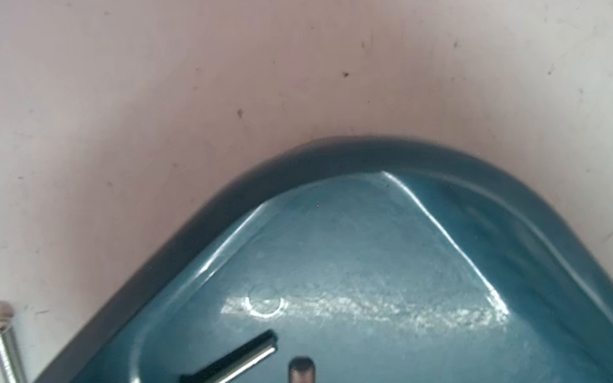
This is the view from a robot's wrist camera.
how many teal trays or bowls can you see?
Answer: there's just one.
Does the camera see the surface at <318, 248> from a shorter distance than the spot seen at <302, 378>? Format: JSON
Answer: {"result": false}
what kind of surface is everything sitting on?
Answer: a pale, speckled, pinkish-white surface
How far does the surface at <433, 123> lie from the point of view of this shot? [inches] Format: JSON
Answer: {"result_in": 5.6}
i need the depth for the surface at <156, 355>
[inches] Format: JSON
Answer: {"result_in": 6.4}
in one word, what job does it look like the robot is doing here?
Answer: sorting
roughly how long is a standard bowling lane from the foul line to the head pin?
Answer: it's about 60 feet, or a bit over 18 metres.
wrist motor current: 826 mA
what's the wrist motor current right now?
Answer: 826 mA
